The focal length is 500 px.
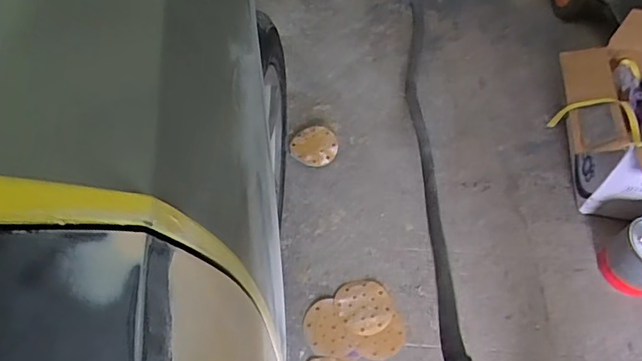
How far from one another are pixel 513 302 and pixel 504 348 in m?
0.131

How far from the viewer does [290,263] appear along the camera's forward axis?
135.8cm

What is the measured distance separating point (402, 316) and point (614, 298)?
0.576m

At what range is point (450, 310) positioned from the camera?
80.3 centimetres

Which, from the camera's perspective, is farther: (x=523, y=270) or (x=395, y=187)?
(x=395, y=187)

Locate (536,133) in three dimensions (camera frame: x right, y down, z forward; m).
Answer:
(0.725, -0.157, 1.697)

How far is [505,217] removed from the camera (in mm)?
1481

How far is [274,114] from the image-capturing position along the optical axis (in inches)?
44.28

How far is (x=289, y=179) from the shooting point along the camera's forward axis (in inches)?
58.98

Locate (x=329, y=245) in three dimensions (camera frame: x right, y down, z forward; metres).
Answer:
(0.025, 0.184, 1.398)

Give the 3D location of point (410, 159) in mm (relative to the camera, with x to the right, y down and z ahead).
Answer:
(281, -64, 1578)

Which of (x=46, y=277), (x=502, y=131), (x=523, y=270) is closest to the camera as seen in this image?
(x=46, y=277)

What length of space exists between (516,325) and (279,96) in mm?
845

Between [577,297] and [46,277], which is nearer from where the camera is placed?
[46,277]

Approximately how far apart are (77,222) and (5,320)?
45mm

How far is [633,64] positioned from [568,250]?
1.921 ft

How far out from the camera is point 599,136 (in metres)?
1.306

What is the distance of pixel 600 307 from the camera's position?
1.315 m

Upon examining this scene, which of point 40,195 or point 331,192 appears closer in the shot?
point 40,195

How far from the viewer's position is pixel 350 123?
5.478ft

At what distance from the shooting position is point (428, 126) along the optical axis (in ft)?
5.566

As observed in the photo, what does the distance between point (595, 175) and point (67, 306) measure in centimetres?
156.9

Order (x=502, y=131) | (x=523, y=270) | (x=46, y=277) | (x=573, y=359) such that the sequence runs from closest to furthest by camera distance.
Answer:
1. (x=46, y=277)
2. (x=573, y=359)
3. (x=523, y=270)
4. (x=502, y=131)
